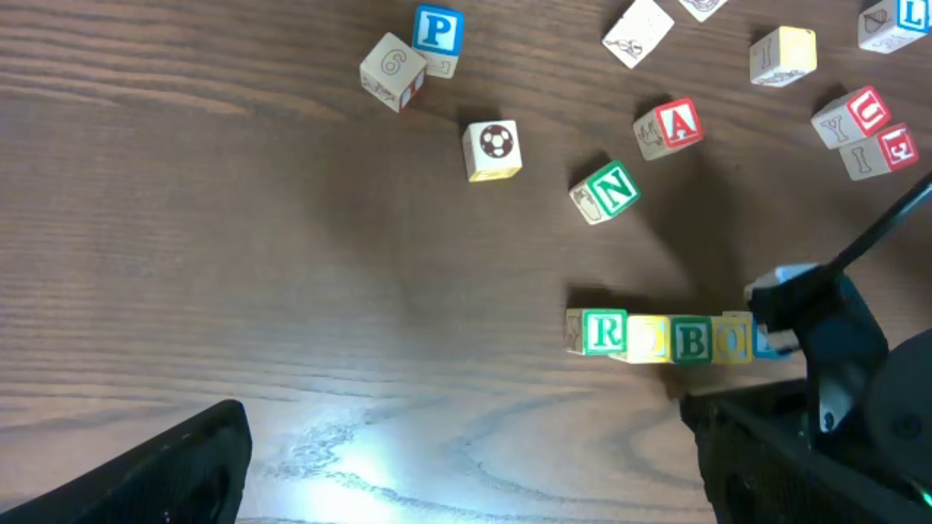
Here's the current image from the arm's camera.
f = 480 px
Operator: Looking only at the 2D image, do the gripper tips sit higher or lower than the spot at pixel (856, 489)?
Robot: higher
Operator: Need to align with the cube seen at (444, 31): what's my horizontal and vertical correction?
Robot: 15 mm left and 73 mm up
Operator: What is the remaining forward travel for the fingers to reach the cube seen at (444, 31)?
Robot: around 258 mm
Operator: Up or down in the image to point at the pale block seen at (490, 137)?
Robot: up
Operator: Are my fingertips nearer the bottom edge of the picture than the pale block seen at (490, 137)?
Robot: yes
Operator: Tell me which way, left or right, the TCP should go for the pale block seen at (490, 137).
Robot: right
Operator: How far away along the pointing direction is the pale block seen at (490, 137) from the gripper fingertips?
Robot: around 228 mm
